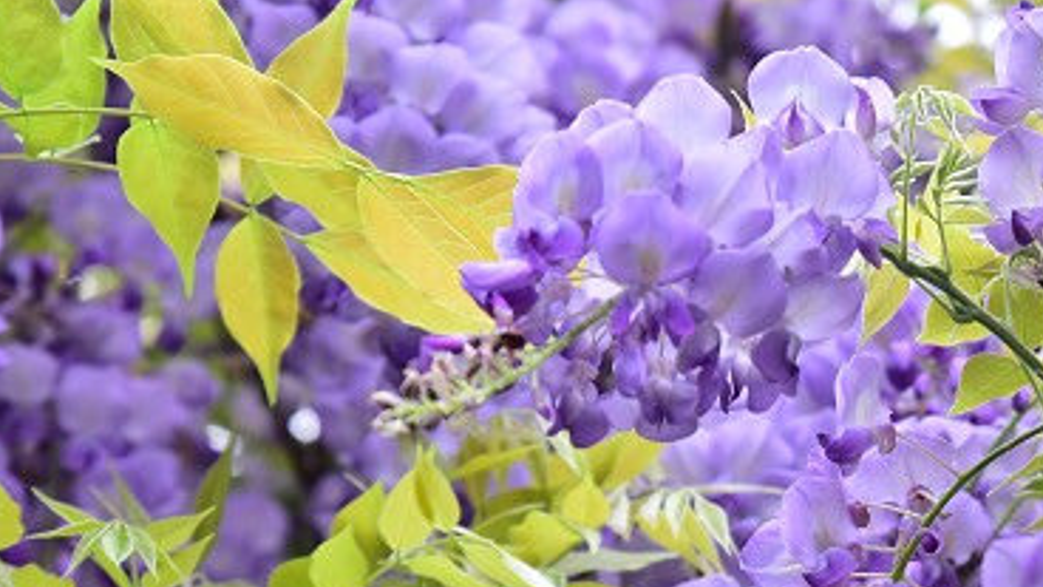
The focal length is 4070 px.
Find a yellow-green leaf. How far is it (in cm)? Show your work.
Position in the image: (236, 109)
Edge pixels: (120, 63), (364, 165)
Apparent span = sqrt((364 - 120)**2 + (165 - 63)**2) = 264 px
True span ~ 6.6 cm
Distance = focal length * true span / apparent span = 4070 * 6.6 / 264 = 101.8 cm
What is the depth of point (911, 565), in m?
0.995
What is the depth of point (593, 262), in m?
0.966
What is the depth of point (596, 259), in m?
0.964
